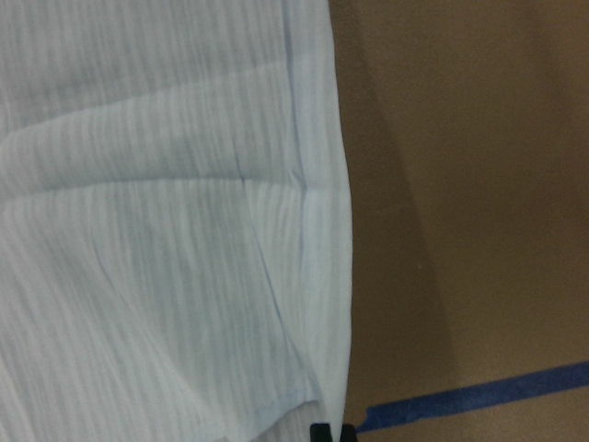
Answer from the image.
How far does the surface at (441, 376) sit from the surface at (34, 322) (centimetres)?

16

From where this photo was taken, how far away is the surface at (260, 410) (centimetres)?

17

quick q: the surface at (248, 311) under 30 centimetres from the cam?

yes

The surface at (109, 17) is how far from the camera (centimetres)?

16

From this vantage point, how far off is the surface at (34, 322) (centimetres)?

17

Please compute the straight-line distance between the surface at (248, 311) and the surface at (59, 291). (Unit: centimetres)

8

